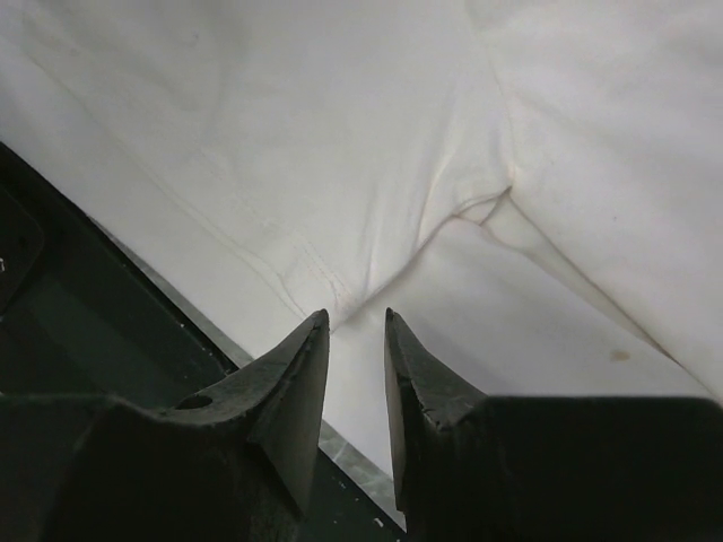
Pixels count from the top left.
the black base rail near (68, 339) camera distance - 9.3 in
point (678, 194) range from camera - 6.2 in
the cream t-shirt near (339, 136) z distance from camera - 7.1 in
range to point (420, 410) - 2.7 in
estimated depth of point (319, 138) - 7.2 in
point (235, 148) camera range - 7.5 in
